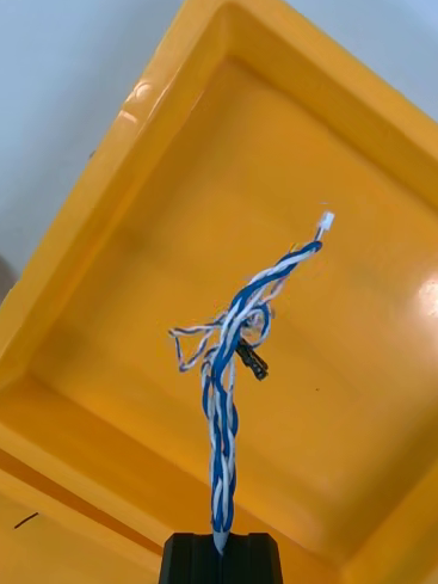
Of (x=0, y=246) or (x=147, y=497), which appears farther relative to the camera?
(x=0, y=246)

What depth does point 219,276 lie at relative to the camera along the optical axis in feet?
1.11

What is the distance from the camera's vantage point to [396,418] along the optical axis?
0.35m

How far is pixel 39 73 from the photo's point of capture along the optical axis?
0.32 metres

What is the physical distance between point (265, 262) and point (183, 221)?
65mm

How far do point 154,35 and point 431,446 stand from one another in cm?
35.5

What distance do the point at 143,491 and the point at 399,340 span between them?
211 mm

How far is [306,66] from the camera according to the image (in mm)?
260

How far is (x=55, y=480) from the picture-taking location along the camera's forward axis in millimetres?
295

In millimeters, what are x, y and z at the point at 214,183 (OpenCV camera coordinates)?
(-3, -74, 330)

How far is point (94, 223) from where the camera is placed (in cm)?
29.2

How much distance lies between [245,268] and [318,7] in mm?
176

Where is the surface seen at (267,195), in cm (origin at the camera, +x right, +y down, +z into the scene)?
(3.4, -6.6, 33.0)

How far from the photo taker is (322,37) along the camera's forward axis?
0.25 metres

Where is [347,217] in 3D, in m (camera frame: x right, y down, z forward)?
(0.090, -0.051, 0.330)

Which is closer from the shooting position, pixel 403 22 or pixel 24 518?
pixel 403 22

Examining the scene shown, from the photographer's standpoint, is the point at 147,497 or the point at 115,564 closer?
the point at 147,497

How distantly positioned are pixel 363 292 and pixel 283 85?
0.15 meters

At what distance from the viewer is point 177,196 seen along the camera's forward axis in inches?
13.05

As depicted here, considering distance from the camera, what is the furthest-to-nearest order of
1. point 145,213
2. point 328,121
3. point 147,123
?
point 145,213 → point 328,121 → point 147,123

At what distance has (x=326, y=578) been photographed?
0.35m

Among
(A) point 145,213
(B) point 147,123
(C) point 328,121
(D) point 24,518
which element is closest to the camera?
(B) point 147,123

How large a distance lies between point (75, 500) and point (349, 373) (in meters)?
0.21
